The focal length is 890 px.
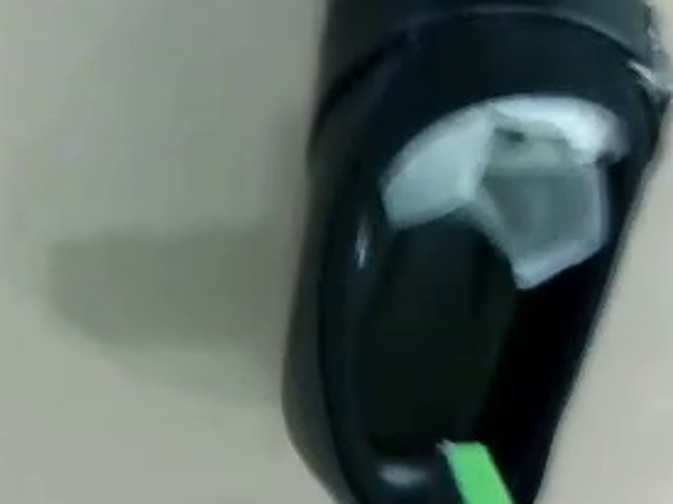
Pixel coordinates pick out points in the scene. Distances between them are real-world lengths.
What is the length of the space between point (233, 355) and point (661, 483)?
16.8 centimetres

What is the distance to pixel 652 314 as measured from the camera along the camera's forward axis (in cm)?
29.3

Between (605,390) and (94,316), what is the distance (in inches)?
6.78

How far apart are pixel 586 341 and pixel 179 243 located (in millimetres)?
121

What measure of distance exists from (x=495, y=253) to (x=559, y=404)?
40mm

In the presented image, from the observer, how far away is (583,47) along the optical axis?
6.76 inches

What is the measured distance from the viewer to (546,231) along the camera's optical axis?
20.5 cm

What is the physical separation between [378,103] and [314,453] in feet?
0.289

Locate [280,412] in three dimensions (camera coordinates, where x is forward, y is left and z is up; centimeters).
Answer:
(28.0, 1.7, -5.1)

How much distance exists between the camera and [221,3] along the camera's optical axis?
0.805ft

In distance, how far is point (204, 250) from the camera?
26.3cm

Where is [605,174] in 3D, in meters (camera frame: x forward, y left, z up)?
(0.190, -0.060, 0.016)

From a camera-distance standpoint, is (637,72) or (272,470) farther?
(272,470)

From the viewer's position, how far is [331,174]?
181 millimetres

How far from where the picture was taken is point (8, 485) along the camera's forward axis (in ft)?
0.897

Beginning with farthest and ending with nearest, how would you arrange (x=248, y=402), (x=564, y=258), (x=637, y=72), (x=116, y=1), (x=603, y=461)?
(x=603, y=461) > (x=248, y=402) > (x=116, y=1) > (x=564, y=258) > (x=637, y=72)

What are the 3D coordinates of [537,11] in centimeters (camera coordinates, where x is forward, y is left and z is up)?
(17.2, -4.1, 4.7)

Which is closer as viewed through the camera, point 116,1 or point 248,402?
point 116,1

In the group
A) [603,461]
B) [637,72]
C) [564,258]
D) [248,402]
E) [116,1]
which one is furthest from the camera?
[603,461]

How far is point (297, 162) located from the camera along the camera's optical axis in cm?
26.0

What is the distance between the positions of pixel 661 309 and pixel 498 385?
10.3cm

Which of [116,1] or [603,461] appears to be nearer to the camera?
[116,1]

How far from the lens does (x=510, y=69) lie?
0.168m
